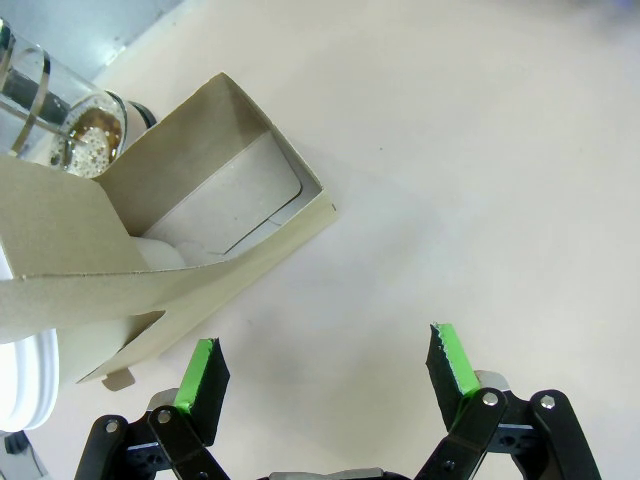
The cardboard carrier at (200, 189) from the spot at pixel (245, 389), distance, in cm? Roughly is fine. 15 cm
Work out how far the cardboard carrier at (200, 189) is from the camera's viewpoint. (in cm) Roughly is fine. 26 cm
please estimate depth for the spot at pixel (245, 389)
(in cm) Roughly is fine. 25 cm
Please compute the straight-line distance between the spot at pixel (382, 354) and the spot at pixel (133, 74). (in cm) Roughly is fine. 32 cm
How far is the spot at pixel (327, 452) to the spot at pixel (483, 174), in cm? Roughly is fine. 23 cm
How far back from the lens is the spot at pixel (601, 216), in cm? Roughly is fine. 22 cm
